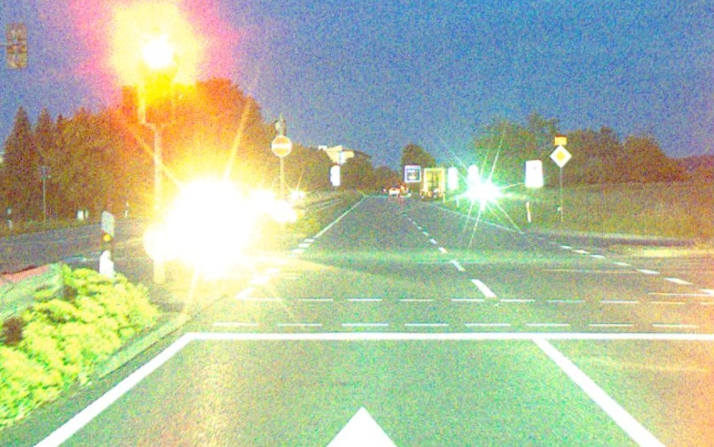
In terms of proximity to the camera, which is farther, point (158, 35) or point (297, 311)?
point (158, 35)

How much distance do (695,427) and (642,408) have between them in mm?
851

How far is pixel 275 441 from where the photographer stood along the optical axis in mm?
8798

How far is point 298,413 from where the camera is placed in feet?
32.2

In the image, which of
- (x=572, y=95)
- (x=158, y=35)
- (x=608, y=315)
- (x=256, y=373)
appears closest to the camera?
(x=256, y=373)

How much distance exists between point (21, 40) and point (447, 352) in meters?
35.4

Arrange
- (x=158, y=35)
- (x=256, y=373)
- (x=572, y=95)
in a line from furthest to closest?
(x=572, y=95)
(x=158, y=35)
(x=256, y=373)

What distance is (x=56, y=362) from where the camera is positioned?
1054 centimetres

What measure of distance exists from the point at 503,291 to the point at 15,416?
1317 centimetres

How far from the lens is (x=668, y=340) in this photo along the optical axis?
14712 mm

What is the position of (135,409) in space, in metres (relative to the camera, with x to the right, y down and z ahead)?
(-1.49, 1.19, 9.99)

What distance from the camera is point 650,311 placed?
60.2ft

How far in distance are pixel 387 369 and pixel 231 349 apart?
202 cm

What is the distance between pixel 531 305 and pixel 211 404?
950 cm

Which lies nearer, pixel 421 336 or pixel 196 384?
pixel 196 384

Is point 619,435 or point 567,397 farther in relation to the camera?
point 567,397

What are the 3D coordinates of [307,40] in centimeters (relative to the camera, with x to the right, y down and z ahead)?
(-151, -539, 4534)

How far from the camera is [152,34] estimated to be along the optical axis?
21.1m

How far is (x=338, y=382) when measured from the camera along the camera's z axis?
1140 cm

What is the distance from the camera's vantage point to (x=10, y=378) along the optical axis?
9731mm

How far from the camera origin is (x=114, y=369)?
1203 cm

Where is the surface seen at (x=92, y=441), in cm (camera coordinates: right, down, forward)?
(-155, 122, 871)

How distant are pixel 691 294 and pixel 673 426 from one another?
12.8 m
